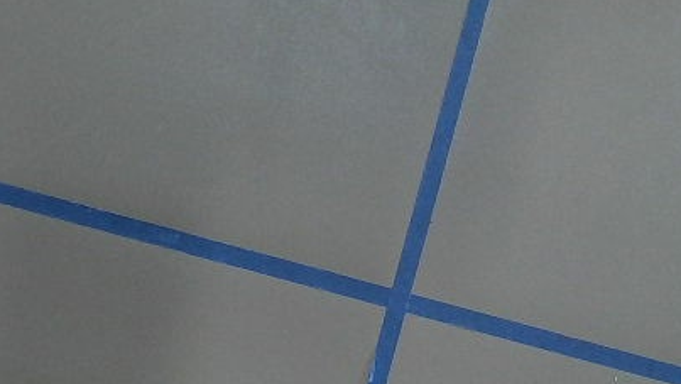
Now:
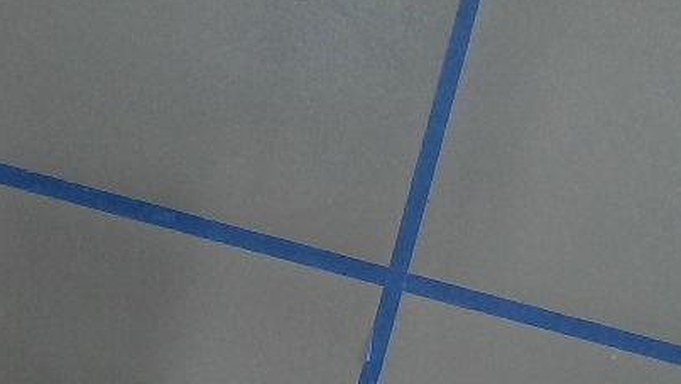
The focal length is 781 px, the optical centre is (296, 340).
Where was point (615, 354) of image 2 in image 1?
[618, 375]
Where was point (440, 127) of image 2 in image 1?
[443, 149]
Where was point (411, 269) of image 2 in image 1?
[414, 291]
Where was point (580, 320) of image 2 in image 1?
[583, 341]
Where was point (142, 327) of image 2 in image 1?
[145, 347]
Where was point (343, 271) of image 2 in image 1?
[346, 292]
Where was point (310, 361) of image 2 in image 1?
[312, 381]
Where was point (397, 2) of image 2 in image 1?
[401, 24]
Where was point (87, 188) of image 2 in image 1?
[90, 209]
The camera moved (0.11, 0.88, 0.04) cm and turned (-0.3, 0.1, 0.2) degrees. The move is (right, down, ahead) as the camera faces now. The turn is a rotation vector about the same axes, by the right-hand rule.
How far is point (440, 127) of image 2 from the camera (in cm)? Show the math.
Match in image 1: (443, 149)
Lens distortion: small
Without the rotation = (443, 149) rotated by (0.3, -0.1, -0.2) degrees = (441, 144)
Shift in y = 144 − 127 = 17 px
Pixels from centre = 144 − 340 = -196 px
Depth = (focal length × move down − pixels from centre × move ahead) / shift = (781 × 0.88 − (-196) × 0.04) / 17 = (687.28 − (-7.84)) / 17 = 695.12 / 17 = 40.9 cm
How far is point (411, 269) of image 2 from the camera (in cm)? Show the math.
Match in image 1: (414, 291)
Lens distortion: small
Without the rotation = (414, 291) rotated by (0.3, -0.1, -0.2) degrees = (412, 286)
Shift in y = 286 − 269 = 17 px
Pixels from centre = 286 − 340 = -54 px
Depth = (focal length × move down − pixels from centre × move ahead) / shift = (781 × 0.88 − (-54) × 0.04) / 17 = (687.28 − (-2.16)) / 17 = 689.44 / 17 = 40.6 cm
